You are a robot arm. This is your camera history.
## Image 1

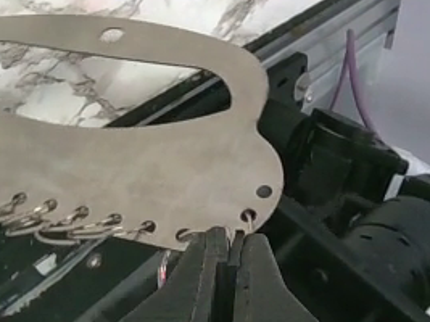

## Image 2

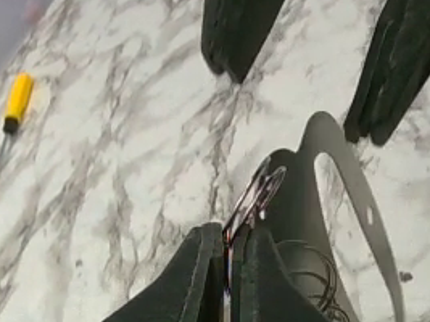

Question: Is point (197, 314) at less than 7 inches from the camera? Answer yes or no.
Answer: Yes.

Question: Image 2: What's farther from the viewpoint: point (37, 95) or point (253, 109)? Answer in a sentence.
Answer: Point (37, 95) is farther.

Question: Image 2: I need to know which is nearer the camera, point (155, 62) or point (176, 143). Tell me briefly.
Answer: point (176, 143)

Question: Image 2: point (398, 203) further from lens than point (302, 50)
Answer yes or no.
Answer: No.

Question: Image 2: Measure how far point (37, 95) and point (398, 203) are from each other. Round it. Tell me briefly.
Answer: Just about 19 inches.

